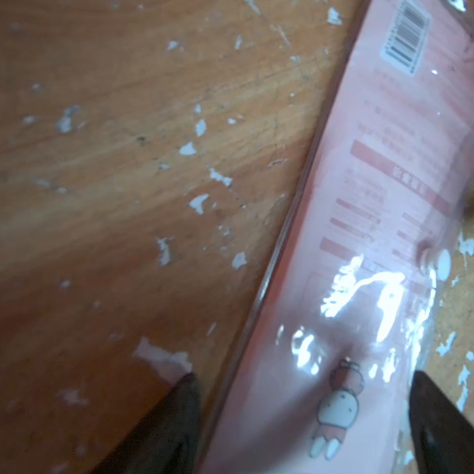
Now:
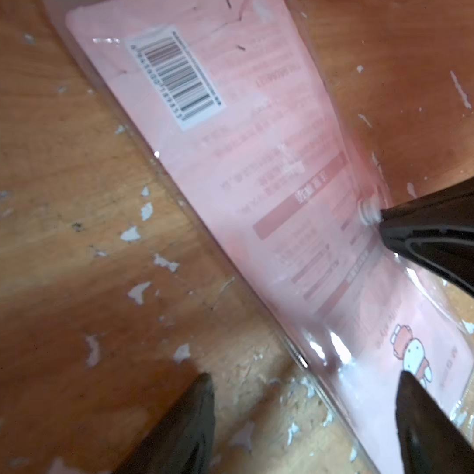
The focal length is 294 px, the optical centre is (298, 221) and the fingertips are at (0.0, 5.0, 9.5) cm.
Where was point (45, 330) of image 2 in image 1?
[124, 231]
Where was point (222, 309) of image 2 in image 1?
[272, 223]
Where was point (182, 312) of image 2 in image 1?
[237, 223]
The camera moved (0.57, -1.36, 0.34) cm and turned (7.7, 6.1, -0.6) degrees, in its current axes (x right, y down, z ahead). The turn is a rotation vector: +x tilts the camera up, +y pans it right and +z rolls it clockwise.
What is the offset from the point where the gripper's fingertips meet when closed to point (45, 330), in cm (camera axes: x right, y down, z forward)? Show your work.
Match in image 1: (124, 231)
Lens distortion: small, but non-square pixels can throw off triangulation
Depth ≈ 7.9 cm
Right of the camera ≈ -6.8 cm
Down from the camera ≈ 2.7 cm
Offset = (right, down, depth) - fingertips = (-6.8, 2.7, 7.9) - (0.0, 5.0, 9.5) = (-6.8, -2.3, -1.6) cm
Would closing now pinch that exact spot? no
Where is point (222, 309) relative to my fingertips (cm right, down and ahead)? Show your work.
Match in image 1: (272, 223)
Lens distortion: small, but non-square pixels can throw off triangulation
Depth ≈ 10.3 cm
Right of the camera ≈ -2.7 cm
Down from the camera ≈ 2.9 cm
Offset = (right, down, depth) - fingertips = (-2.7, 2.9, 10.3) - (0.0, 5.0, 9.5) = (-2.7, -2.1, 0.8) cm
Would closing now pinch that exact spot? no
